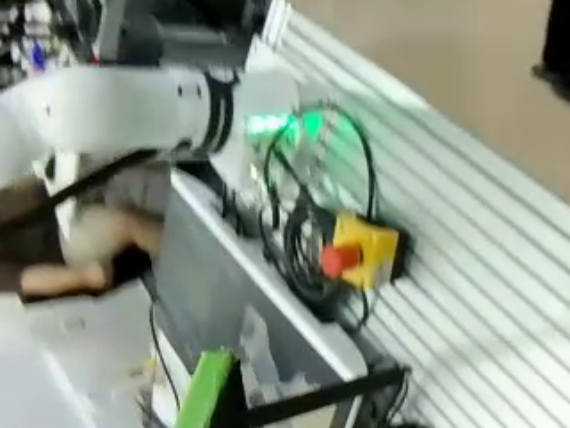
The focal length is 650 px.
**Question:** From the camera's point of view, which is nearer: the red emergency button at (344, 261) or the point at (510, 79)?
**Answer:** The point at (510, 79)

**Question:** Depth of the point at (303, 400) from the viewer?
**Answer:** 0.672 m

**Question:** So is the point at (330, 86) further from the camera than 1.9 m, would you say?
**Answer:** No

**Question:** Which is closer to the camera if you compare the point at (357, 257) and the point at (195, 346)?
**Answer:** The point at (357, 257)

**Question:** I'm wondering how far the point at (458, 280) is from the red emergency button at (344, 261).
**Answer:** 0.136 m

